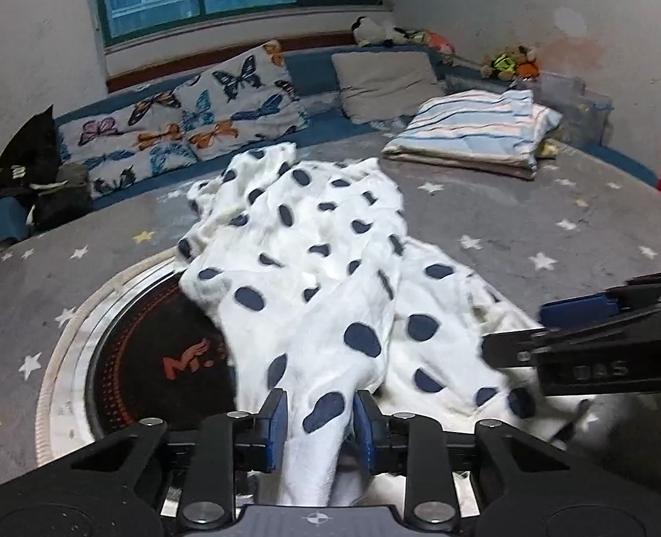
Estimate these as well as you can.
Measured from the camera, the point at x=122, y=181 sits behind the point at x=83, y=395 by 120.7 cm.
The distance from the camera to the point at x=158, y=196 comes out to 48.2 cm.
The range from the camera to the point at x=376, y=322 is 21.9 cm.
